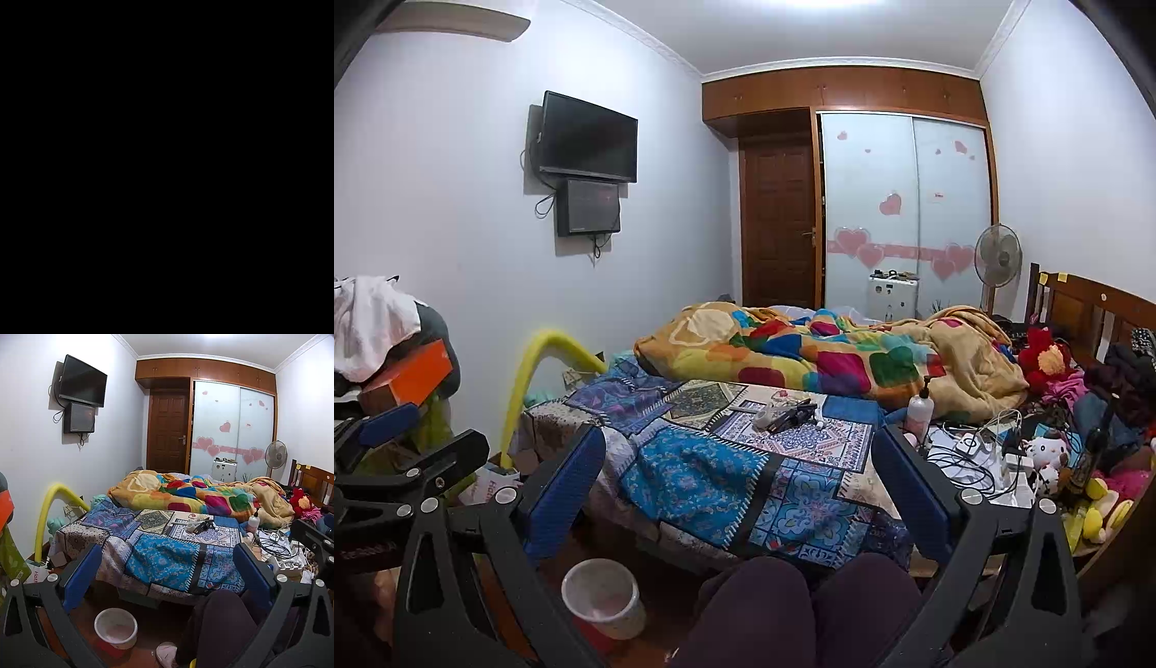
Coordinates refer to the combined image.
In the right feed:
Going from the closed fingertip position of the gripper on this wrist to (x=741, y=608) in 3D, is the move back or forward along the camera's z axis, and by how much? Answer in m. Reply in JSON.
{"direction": "forward", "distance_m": 0.133}

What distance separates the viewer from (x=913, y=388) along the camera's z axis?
77.7 cm

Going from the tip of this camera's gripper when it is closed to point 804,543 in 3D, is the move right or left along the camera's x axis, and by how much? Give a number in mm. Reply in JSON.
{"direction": "right", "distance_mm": 117}

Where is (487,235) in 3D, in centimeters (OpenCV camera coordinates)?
(-101.8, -43.2, 95.2)

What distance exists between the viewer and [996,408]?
0.702 meters

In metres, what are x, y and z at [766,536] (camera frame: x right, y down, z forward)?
(0.054, 0.343, 0.479)

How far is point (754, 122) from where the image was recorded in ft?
8.086

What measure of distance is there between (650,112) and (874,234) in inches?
75.43

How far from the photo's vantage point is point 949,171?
183.0 cm

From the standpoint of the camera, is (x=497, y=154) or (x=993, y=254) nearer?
(x=497, y=154)

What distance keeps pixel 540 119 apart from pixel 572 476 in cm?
169.1

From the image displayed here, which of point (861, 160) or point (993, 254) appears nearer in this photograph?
point (993, 254)

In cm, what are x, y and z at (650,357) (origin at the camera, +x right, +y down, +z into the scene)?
(-30.1, 5.8, 109.2)

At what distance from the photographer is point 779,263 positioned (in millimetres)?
3180

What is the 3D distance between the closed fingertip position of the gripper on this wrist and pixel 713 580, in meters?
0.360

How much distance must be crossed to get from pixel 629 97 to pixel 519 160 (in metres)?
0.971

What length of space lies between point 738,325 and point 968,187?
7.404ft

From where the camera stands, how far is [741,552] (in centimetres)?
47.5

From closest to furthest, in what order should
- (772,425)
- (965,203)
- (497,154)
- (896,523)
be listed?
1. (896,523)
2. (772,425)
3. (497,154)
4. (965,203)

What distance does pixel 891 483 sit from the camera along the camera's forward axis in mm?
100

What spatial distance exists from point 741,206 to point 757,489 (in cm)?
312.3

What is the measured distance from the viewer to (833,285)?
96.33 inches

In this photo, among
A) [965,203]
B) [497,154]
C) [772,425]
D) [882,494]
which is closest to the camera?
[882,494]

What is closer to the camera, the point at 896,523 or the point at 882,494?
the point at 896,523

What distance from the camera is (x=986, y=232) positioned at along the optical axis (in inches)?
58.28

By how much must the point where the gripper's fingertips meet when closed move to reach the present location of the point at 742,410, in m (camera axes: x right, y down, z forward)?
(0.018, 0.134, 0.628)

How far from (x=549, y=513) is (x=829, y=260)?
2.573 m
